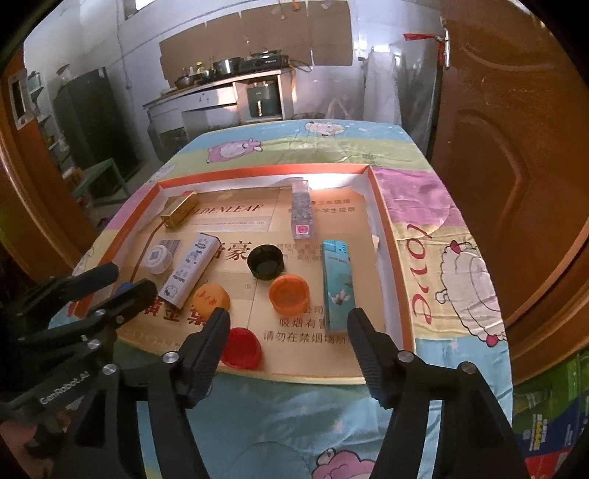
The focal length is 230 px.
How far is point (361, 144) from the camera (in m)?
0.368
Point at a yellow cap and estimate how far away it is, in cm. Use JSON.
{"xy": [211, 300], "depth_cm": 16.9}
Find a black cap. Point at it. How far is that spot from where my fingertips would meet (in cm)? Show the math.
Where the fingertips would meet: at (292, 315), depth ~ 12.9 cm
Black cap: at (265, 262), depth ~ 19.2 cm
Forward = object depth - fingertip depth = 19.2 - 12.9 = 6.3 cm
Right of the fingertips ~ -2.2 cm
Down from the fingertips ~ -2.8 cm
Total distance = sqrt(forward**2 + right**2 + down**2) = sqrt(6.3**2 + (-2.2)**2 + (-2.8)**2) = 7.2 cm
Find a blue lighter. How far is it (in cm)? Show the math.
Pixel: (338, 285)
Opposite edges: (323, 287), (353, 286)
Size in the image = sqrt((353 - 323)**2 + (287 - 286)**2) = 30 px
True size ~ 2.2 cm
Depth = focal length * true size / size in the image = 230 * 2.2 / 30 = 16.9 cm
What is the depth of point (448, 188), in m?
0.705
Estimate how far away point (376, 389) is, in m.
0.067
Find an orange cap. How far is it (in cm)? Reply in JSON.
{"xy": [289, 294], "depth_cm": 17.1}
